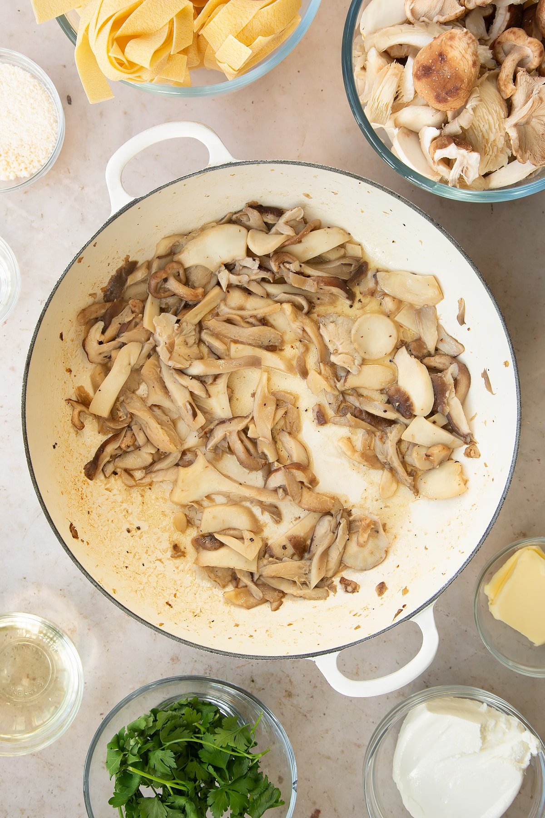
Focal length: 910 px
In this picture, how far from the camera is the pan handle at pixel (154,138)?
(A) 54.6 centimetres (B) 26.1 centimetres (C) 114.2 centimetres
=> A
how far away is the dark rim of pan at pixel (86,245) from the camera in this shot
(A) 109.4 centimetres (B) 55.5 centimetres
=> B
In this image, is the white enamel pan at pixel (146,519) over 40 centimetres away from the camera?
(A) No (B) Yes
=> B
Depth to pixel (71,156), please.
(A) 43.5 centimetres (B) 61.9 centimetres
=> B
Depth to pixel (345,576), please.
(A) 35.5 centimetres (B) 61.8 centimetres
=> B
